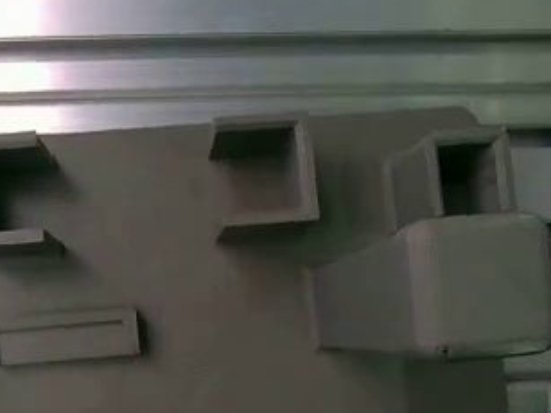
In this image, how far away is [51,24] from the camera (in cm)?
29.0

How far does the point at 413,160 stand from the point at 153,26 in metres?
0.12

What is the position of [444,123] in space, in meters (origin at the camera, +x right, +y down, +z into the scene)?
(0.067, -0.032, 0.303)

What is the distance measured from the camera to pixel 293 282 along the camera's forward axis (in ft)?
0.92

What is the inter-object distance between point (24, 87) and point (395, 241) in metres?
0.19

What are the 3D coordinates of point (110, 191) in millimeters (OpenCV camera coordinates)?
(-65, -6, 275)

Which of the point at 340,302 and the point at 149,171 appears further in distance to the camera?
the point at 149,171

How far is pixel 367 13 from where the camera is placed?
1.020 feet

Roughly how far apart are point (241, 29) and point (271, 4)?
0.02 metres

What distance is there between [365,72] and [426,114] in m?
0.03

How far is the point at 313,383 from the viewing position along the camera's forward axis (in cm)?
27.6

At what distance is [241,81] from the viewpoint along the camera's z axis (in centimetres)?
29.8

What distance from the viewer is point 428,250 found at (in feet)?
0.48

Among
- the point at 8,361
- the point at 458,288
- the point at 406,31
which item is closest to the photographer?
the point at 458,288

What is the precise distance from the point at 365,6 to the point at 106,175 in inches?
5.02

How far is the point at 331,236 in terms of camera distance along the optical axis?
0.29 metres

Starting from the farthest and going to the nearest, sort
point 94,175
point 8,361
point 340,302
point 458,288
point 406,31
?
point 406,31 → point 94,175 → point 8,361 → point 340,302 → point 458,288

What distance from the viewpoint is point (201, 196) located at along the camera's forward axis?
0.920 feet

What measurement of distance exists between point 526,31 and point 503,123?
40mm

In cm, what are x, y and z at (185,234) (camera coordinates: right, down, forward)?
(-3.5, 1.1, 27.7)

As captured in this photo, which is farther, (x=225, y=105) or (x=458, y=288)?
(x=225, y=105)

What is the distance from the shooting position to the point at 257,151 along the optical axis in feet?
0.91
